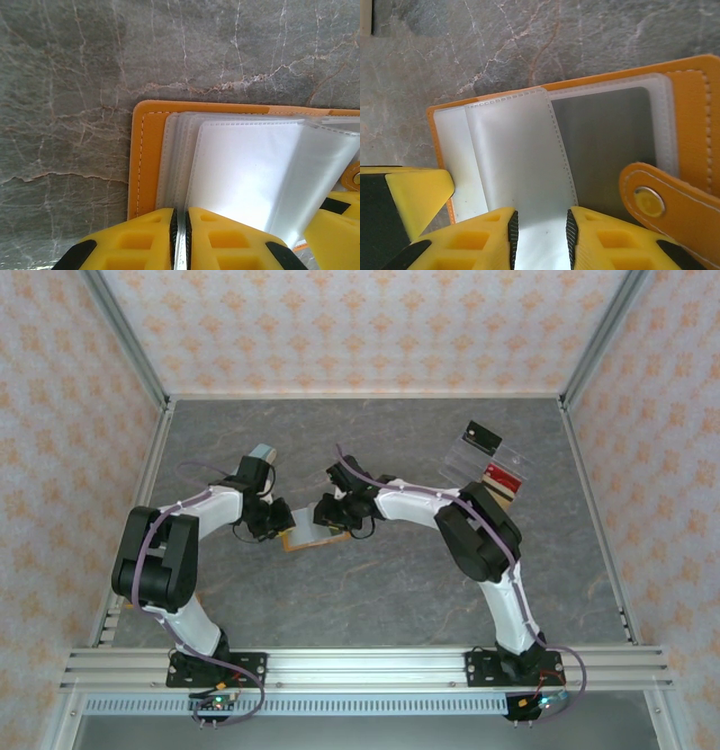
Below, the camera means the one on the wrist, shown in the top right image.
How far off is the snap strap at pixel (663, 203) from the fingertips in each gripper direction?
The TCP reaches the snap strap at pixel (663, 203) after a tool-frame translation of 3.5 centimetres to the right, 2.7 centimetres up and 2.1 centimetres back.
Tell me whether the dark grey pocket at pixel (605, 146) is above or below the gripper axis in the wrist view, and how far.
The gripper's vertical error to the dark grey pocket at pixel (605, 146), expressed in its own frame, is 3.3 centimetres up.
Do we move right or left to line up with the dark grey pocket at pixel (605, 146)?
Relative to the end effector, the dark grey pocket at pixel (605, 146) falls on the right.
